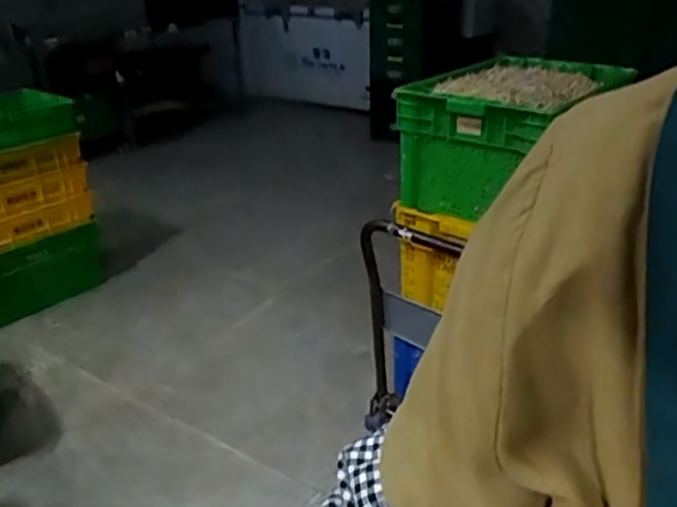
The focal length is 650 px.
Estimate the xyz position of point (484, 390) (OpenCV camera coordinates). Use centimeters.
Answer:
(5.3, 5.0, 23.5)

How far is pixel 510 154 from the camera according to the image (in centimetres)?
158.8

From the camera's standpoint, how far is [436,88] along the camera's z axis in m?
1.703

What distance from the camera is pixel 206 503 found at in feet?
5.969

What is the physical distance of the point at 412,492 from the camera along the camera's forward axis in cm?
32.5

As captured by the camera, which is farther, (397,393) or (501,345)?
(397,393)

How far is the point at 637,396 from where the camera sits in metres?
0.200

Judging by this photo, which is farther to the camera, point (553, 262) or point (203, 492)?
point (203, 492)

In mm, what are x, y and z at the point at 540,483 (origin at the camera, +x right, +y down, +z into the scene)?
(70, 80, 225)

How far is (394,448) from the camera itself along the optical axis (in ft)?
1.169

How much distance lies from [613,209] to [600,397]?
0.198 feet

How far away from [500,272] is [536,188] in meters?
0.035

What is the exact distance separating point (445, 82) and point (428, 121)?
17.0 cm

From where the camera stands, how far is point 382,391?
1978 mm

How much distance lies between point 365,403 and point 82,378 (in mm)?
1257

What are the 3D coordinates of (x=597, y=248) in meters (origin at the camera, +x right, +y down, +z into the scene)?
(0.080, -0.002, 0.200)

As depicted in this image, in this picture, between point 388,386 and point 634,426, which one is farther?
point 388,386

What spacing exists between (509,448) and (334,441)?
1.740 meters

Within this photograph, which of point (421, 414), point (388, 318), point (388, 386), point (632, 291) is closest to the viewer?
point (632, 291)

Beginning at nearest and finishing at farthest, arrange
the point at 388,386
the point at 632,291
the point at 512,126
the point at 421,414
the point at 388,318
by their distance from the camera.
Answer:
1. the point at 632,291
2. the point at 421,414
3. the point at 512,126
4. the point at 388,318
5. the point at 388,386

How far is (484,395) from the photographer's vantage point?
0.777 ft

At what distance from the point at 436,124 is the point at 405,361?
0.664m

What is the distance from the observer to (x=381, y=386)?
1971 millimetres
